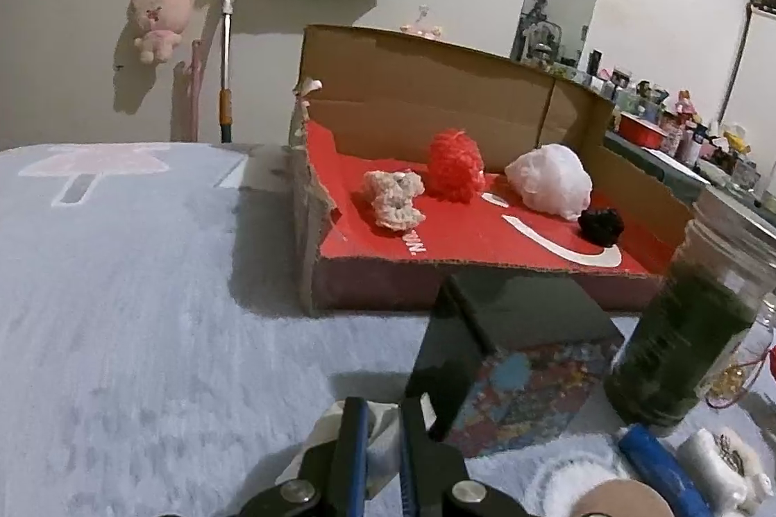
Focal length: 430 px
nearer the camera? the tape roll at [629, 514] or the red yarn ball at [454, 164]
The tape roll is closest.
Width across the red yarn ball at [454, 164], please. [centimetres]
Roughly 5cm.
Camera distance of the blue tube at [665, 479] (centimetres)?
The camera is 15cm from the blue tube at [665, 479].
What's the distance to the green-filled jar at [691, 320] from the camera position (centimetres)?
That's 16cm.
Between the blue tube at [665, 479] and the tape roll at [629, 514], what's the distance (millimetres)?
About 31mm.
